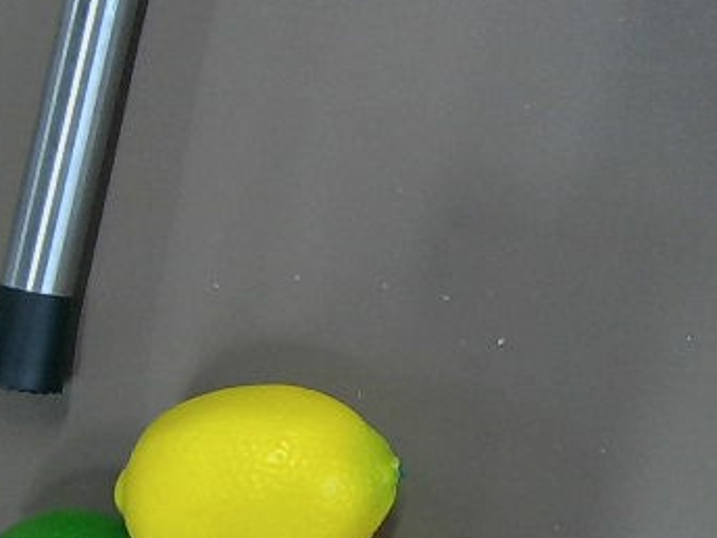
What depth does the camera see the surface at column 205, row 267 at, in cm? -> I'd estimate 36.3cm.
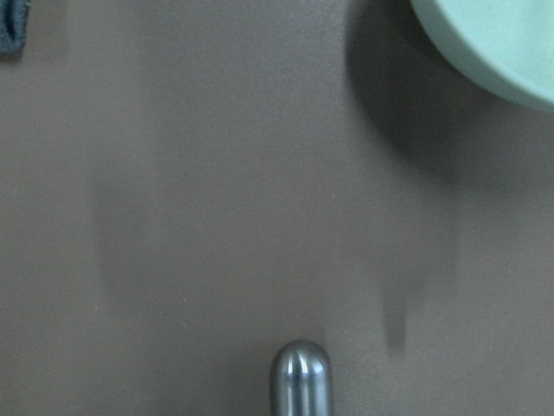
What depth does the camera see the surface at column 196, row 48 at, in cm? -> I'd estimate 16.4cm.
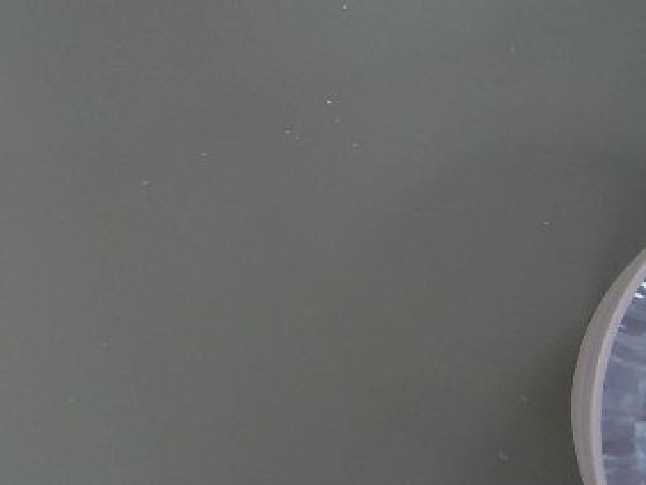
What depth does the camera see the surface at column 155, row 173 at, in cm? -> I'd estimate 39.7cm.
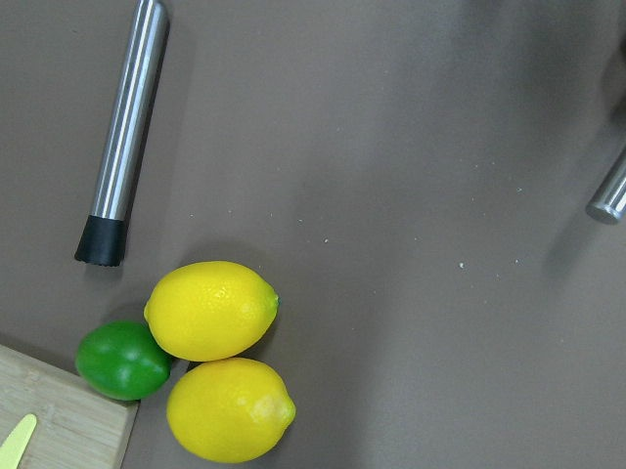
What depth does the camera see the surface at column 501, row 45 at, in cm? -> I'd estimate 31.9cm.
